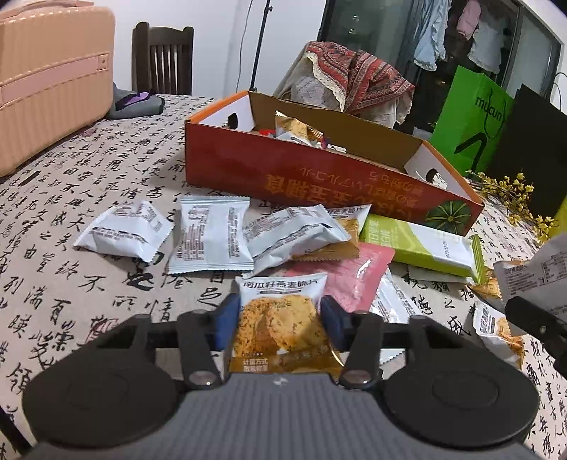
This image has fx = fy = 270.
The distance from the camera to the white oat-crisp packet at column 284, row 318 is 133 millimetres.
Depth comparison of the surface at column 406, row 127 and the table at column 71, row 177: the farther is the surface at column 406, row 127.
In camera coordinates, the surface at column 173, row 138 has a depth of 368 millimetres.
